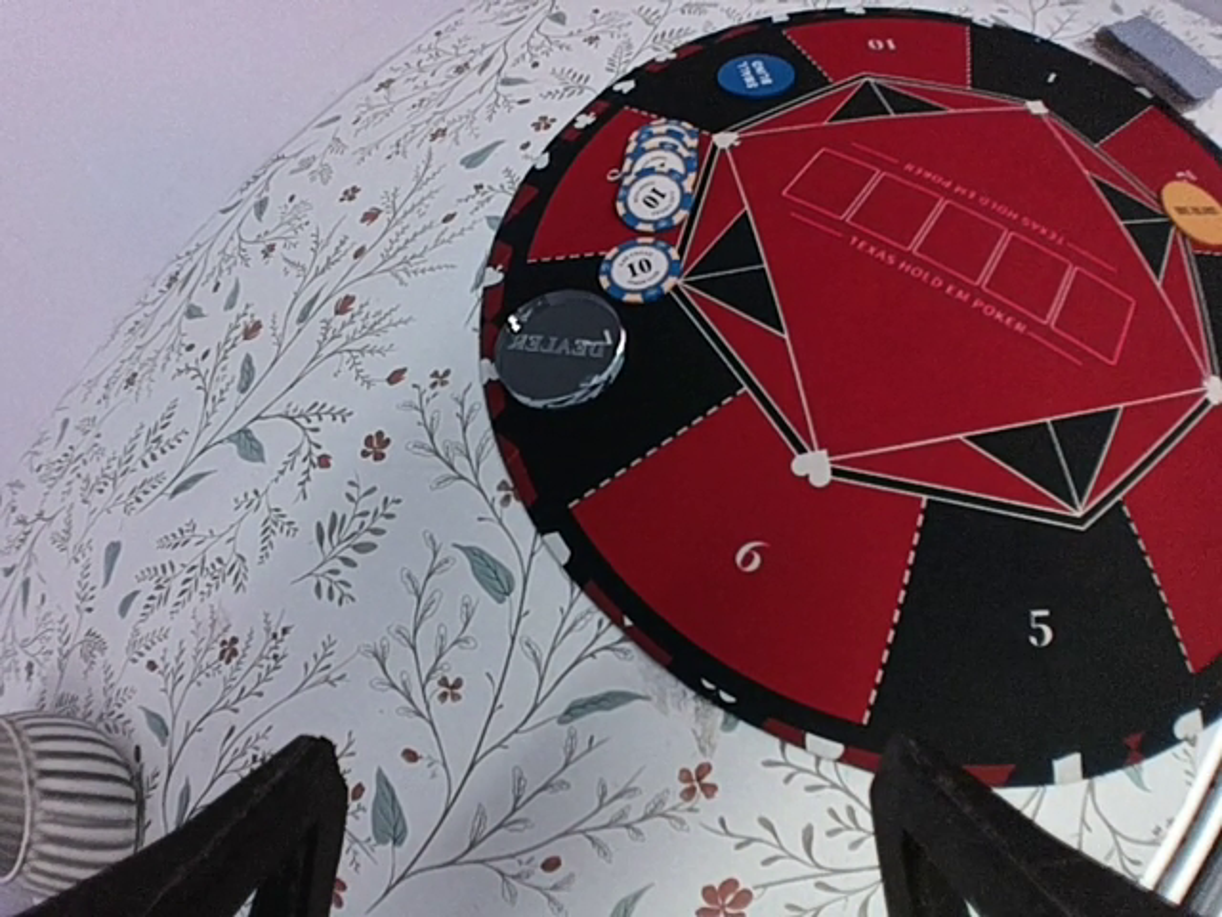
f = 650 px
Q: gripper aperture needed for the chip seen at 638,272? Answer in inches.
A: The chip seen at 638,272 is approximately 1.5 inches in width.
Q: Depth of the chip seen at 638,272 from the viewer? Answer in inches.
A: The range from the camera to the chip seen at 638,272 is 12.0 inches.
